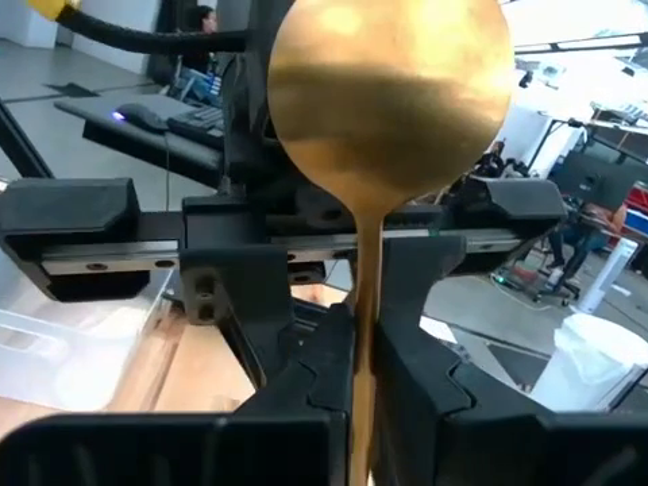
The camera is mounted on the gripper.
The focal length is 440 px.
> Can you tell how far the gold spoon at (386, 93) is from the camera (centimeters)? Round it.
Around 9 cm.
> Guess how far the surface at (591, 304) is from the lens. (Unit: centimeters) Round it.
Around 429 cm.
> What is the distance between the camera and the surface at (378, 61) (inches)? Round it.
Around 3 in.
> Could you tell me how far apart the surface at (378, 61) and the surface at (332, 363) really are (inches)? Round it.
Around 2 in.
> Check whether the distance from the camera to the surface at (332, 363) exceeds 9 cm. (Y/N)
N.
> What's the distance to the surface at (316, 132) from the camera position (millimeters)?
Around 94 mm.
